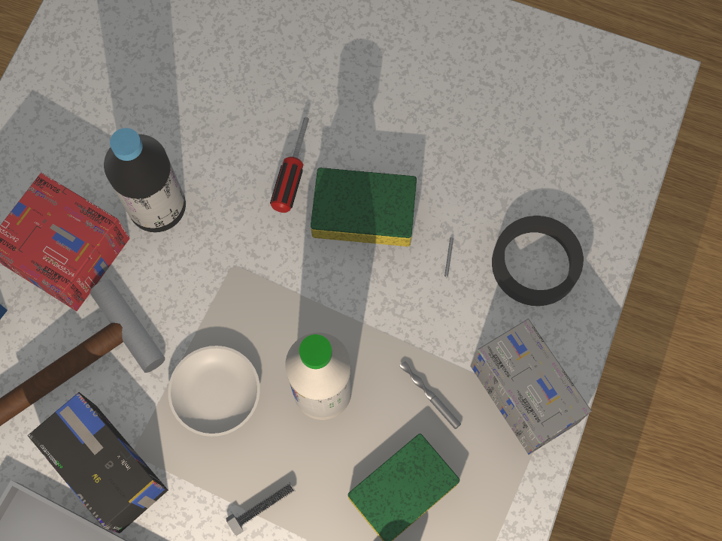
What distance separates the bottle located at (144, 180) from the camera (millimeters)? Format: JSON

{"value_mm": 1097}

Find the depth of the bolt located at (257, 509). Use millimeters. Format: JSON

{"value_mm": 1110}

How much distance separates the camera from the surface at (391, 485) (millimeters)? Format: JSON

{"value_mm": 1103}

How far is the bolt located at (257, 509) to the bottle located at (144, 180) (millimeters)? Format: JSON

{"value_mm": 360}

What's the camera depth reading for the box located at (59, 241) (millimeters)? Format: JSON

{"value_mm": 1146}

